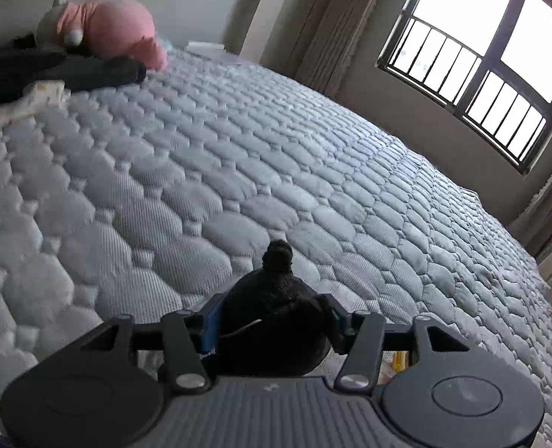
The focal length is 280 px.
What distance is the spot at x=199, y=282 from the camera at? 25.3cm.
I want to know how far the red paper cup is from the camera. No red paper cup in this image.
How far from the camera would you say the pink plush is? 53.9cm.
